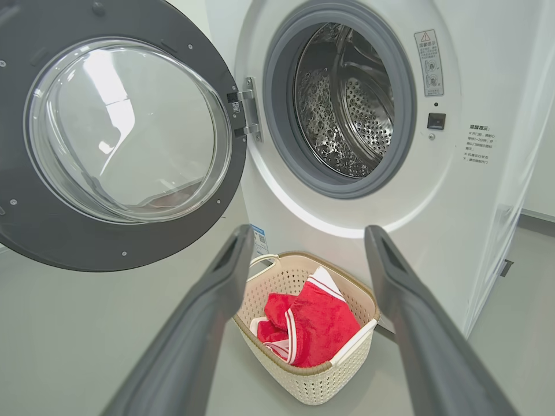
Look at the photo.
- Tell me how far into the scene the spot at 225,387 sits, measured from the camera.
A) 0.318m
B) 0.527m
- B) 0.527m
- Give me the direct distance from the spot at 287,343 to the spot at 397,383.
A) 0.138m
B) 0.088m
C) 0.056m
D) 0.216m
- D) 0.216m
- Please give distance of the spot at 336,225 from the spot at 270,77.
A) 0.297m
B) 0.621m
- A) 0.297m
